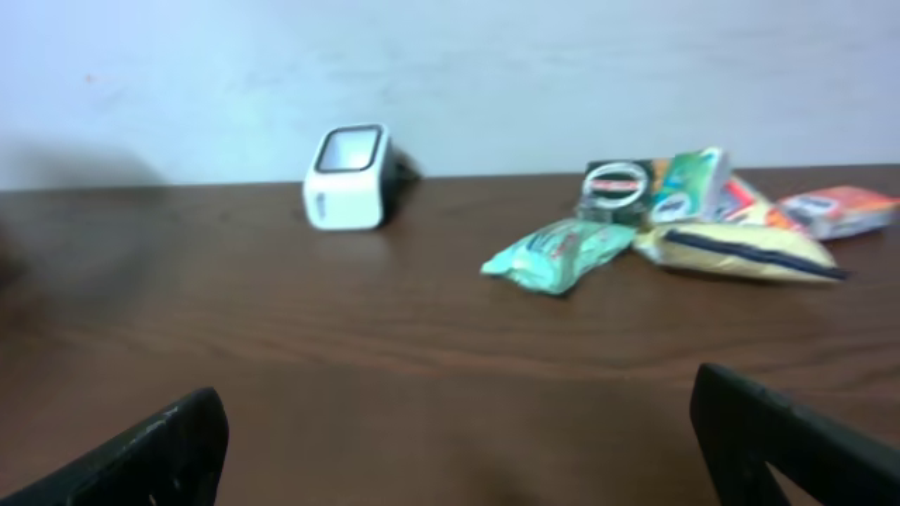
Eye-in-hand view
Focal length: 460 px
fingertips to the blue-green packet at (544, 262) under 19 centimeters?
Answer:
Nope
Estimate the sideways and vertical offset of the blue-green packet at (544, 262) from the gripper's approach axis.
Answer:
Right: 7.9 centimeters; down: 9.1 centimeters
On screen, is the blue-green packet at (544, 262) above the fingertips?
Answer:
Yep
